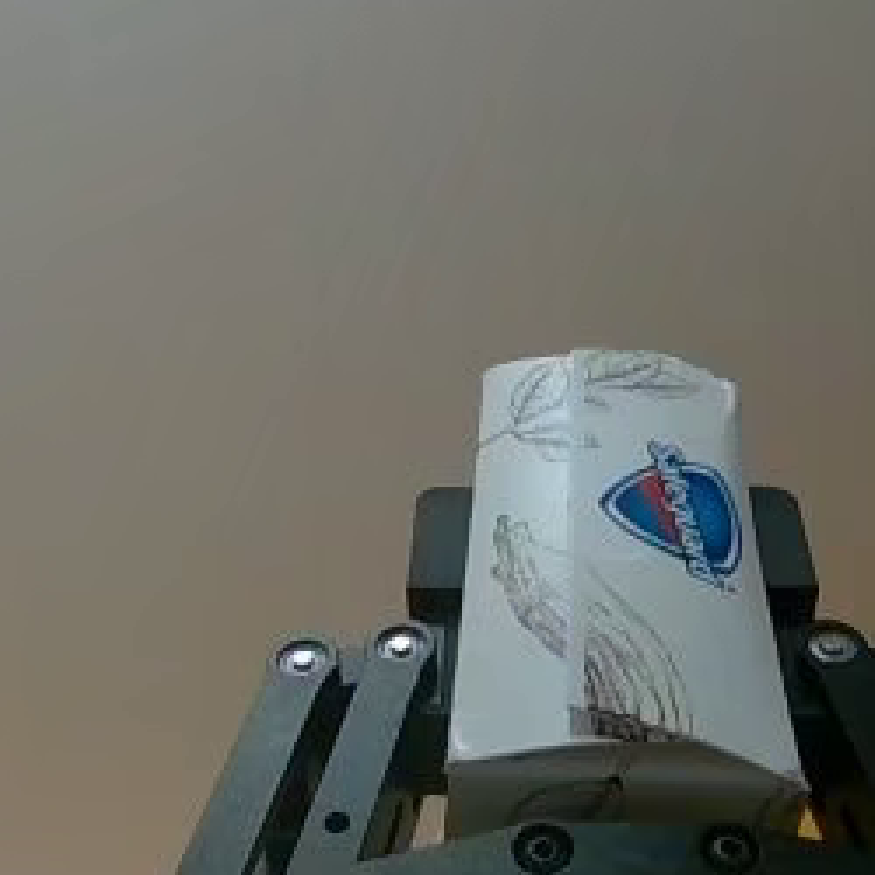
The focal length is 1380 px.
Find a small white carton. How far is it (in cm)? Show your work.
Location: (614, 642)
Opposite edges: (468, 592), (762, 585)
Size in the image = √((762 − 468)² + (592 − 585)²) = 294 px
Real size ≈ 3.2 cm
Depth = focal length × real size ÷ size in the image = 1380 × 3.2 ÷ 294 = 15.0 cm
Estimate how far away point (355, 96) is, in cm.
42.8
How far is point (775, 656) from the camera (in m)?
0.144
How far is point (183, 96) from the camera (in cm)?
42.9
